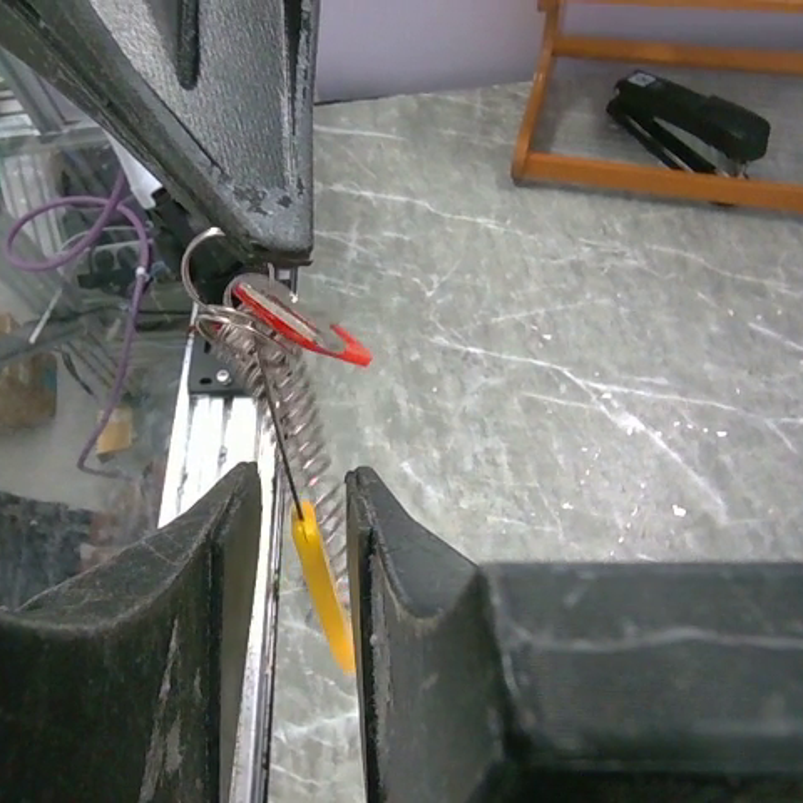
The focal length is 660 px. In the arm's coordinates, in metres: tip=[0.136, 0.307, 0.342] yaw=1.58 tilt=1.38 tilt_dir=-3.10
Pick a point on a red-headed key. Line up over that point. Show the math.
Red-headed key: at (300, 327)
Where the gripper would land: (400, 657)
Gap right in the image: about 0.000 m
Gap up in the image: about 0.025 m
Image right, in the arm's axes = (cos(yaw), sin(yaw)) = (cos(1.58), sin(1.58)) = (-0.009, 1.000)
Image up, in the arm's axes = (-sin(yaw), cos(yaw)) = (-1.000, -0.009)
Move = gap right * image right + gap up * image up = 0.000 * (-0.009, 1.000) + 0.025 * (-1.000, -0.009) = (-0.025, 0.000) m
Goal = tip + move = (0.136, 0.307) + (-0.025, 0.000) = (0.111, 0.307) m
Distance to move = sqrt((-0.025)^2 + 0.000^2) = 0.025 m
Lined up before the move (within 0.02 m)? 0.025 >= 0.02, so no
